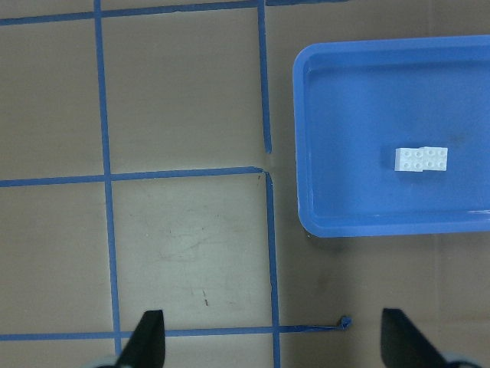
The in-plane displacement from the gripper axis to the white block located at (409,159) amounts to 21 cm right and 6 cm up.
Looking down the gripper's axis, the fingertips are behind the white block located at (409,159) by 35 cm.
